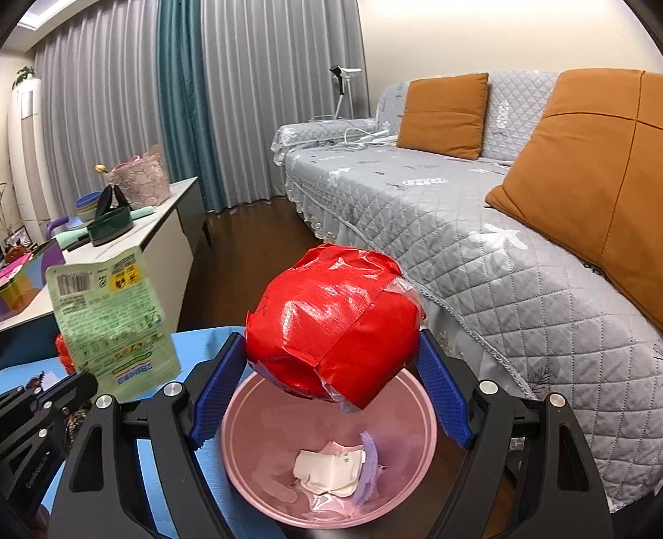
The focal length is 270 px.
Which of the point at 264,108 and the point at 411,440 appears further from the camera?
the point at 264,108

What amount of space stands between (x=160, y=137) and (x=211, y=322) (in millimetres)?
1667

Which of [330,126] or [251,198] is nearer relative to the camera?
[330,126]

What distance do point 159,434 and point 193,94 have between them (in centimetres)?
223.0

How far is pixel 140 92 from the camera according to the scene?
1.296 metres

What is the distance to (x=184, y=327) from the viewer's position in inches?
32.25

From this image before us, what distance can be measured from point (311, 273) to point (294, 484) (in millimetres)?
459

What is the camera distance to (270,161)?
78.30 inches

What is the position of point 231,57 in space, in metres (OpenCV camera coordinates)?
(-0.773, -1.645, 1.450)

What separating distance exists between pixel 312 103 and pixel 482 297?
211.5cm

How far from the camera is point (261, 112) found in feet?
5.785

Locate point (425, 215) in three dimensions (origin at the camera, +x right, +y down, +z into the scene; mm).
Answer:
(158, -90, 422)

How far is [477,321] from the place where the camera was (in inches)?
13.10

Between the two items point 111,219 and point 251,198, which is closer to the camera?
point 111,219

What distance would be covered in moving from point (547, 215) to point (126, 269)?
1.563ft

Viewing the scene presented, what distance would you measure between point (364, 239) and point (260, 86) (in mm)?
1804

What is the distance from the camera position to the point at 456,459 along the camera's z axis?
0.396 metres

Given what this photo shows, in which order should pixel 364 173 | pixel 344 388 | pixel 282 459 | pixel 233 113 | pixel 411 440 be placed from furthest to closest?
pixel 233 113 → pixel 364 173 → pixel 282 459 → pixel 411 440 → pixel 344 388

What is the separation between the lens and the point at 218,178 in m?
1.875

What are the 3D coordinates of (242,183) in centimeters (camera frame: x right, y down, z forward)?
(-71.9, -69.6, 199.5)

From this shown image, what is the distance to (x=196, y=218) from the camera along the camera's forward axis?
42.43 inches

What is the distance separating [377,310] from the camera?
0.100m

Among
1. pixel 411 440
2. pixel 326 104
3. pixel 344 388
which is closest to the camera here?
pixel 344 388
